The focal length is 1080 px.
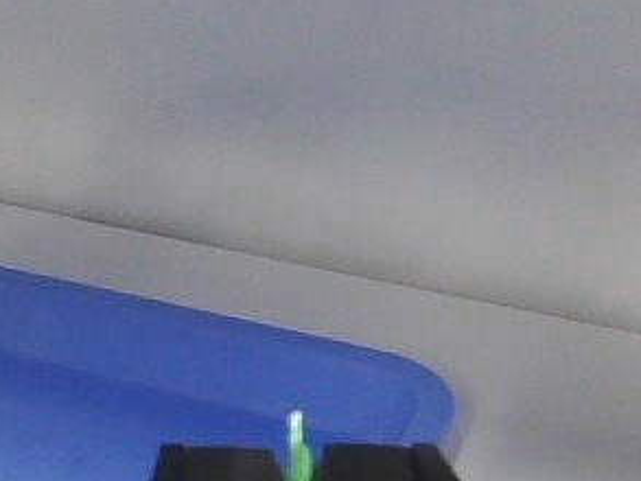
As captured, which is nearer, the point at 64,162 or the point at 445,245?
the point at 445,245

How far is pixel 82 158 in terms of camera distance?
0.618 metres

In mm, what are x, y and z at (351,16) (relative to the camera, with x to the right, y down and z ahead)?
(15, -111, 534)

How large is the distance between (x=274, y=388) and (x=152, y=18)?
0.238 m

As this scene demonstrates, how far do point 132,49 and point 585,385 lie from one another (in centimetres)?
29.4

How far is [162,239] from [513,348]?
0.207m

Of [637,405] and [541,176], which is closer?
[637,405]

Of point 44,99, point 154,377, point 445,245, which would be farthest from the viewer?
point 44,99

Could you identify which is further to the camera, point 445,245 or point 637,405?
point 445,245

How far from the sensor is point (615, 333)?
525 millimetres

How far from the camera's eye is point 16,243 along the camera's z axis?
0.586m

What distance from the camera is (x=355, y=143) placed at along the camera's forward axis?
557 millimetres

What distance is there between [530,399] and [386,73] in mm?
178

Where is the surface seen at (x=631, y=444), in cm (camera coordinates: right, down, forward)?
(12.4, 8.2, 43.6)

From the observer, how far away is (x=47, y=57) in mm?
604

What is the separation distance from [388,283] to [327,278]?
0.032 metres

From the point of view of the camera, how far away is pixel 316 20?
21.32 inches

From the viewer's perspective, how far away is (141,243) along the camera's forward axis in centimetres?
59.4

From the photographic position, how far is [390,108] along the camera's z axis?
543 millimetres

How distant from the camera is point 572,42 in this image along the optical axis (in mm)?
502

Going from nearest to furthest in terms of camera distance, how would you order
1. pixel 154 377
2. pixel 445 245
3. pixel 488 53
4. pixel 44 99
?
pixel 154 377 < pixel 488 53 < pixel 445 245 < pixel 44 99

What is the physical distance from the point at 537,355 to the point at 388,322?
0.234 ft

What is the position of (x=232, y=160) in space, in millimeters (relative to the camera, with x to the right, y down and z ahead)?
(-47, -43, 585)
